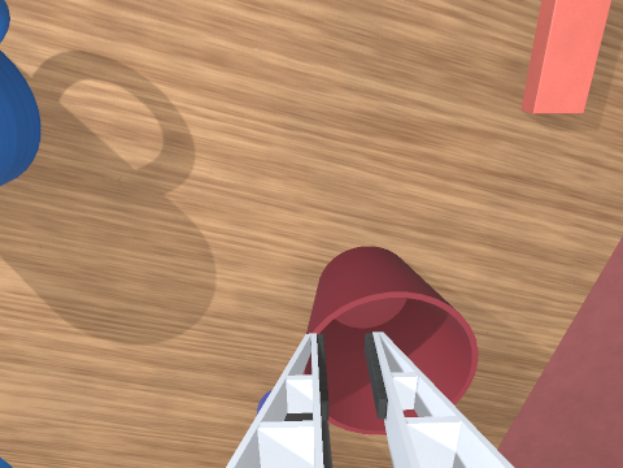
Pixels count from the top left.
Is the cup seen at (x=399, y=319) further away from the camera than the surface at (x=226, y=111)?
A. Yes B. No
A.
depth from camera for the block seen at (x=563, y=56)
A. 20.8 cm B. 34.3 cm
A.
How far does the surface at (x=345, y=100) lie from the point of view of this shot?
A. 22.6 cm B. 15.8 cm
A.
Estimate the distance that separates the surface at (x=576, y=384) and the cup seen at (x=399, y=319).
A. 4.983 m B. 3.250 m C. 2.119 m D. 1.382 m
D.
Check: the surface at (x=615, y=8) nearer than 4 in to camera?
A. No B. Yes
A.
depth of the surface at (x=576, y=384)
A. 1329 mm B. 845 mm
A.
